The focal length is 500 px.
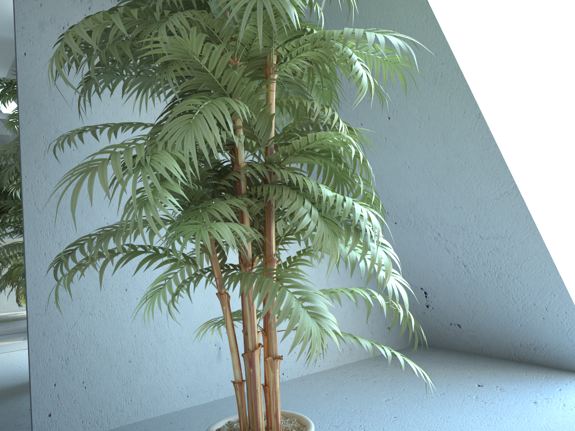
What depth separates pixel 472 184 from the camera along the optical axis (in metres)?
2.09

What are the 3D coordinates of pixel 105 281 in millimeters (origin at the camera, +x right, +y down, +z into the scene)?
(-765, 278, 2098)

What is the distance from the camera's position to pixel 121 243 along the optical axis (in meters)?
2.15

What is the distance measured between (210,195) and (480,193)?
4.19 feet

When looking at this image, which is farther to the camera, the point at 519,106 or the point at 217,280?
the point at 519,106

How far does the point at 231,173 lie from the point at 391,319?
84.7 inches

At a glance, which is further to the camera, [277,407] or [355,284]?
[355,284]

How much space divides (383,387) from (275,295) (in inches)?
61.1

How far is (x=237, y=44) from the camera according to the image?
1.21m

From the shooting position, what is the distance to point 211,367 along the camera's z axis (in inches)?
92.7

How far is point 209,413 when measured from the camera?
2.17 metres

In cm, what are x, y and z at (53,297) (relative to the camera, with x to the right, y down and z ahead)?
(-93, 32, 198)

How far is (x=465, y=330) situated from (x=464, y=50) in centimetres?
162

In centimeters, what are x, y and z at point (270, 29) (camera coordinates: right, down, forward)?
(-4, -44, 119)

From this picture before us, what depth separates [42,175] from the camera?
6.51 ft

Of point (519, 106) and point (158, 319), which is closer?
point (519, 106)

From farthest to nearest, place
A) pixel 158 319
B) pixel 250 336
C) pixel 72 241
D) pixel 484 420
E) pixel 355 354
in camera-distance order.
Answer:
pixel 355 354 > pixel 158 319 > pixel 72 241 > pixel 484 420 > pixel 250 336

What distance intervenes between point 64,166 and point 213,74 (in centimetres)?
113

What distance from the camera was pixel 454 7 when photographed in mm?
1794

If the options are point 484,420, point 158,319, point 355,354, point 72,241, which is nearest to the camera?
point 484,420

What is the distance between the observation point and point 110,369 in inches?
82.0

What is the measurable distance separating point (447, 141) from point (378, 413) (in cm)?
115

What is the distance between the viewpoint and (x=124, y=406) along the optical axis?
82.9 inches
